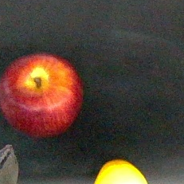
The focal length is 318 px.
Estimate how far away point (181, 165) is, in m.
0.325
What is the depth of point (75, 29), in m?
0.391
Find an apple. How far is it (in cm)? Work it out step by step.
Location: (41, 95)
Edge pixels: (40, 53), (40, 137)
Size in the image = 137 − 53 = 84 px
True size ≈ 7.7 cm
Depth = focal length × true size ÷ size in the image = 318 × 7.7 ÷ 84 = 29.1 cm
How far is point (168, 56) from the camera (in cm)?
38.5
